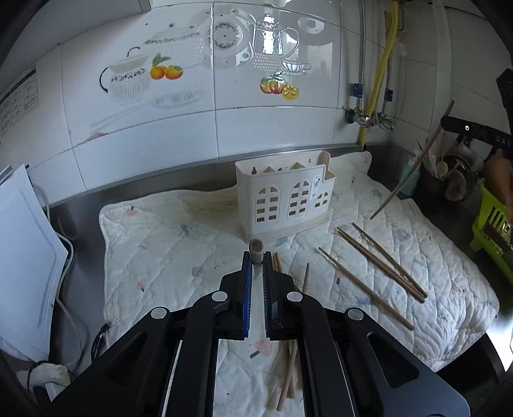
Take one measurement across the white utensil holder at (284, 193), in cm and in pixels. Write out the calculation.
Actual size ~ 15.5 cm
Edge pixels: (281, 154), (293, 233)
Apparent size = sqrt((293 - 281)**2 + (233 - 154)**2) = 80 px
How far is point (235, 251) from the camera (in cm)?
35.2
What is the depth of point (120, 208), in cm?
35.0
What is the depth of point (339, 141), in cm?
53.7
